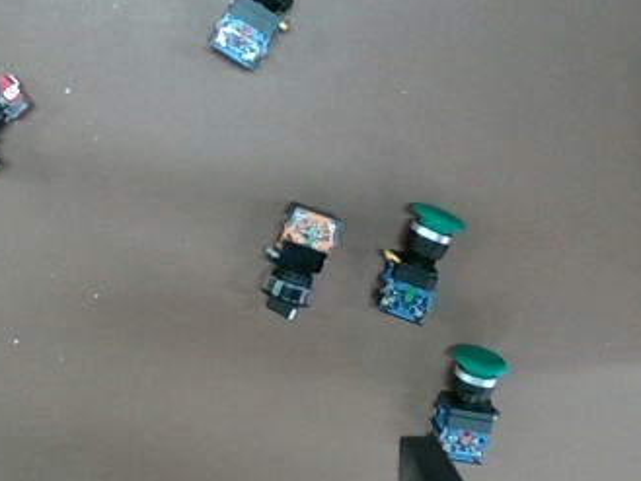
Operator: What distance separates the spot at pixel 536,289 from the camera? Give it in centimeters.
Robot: Somewhere near 57.5 cm.
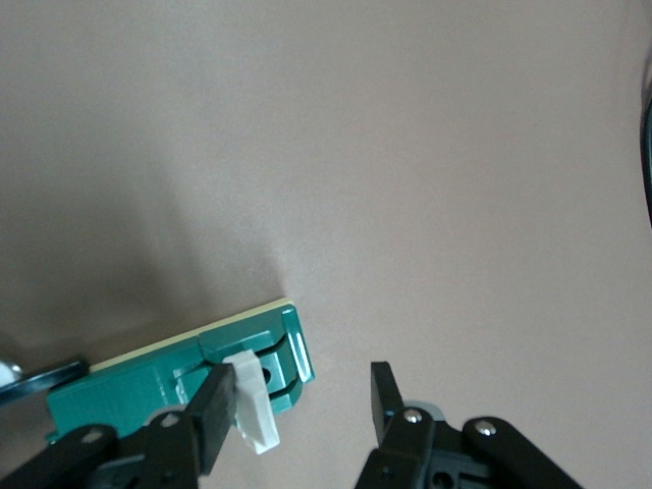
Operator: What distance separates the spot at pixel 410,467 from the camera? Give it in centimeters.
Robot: Somewhere near 8.9 cm.
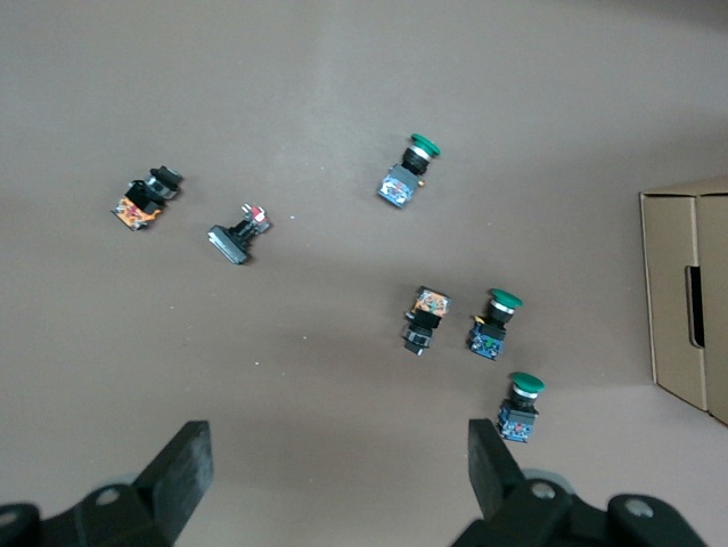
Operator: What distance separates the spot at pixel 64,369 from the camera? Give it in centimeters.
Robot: Somewhere near 54.1 cm.
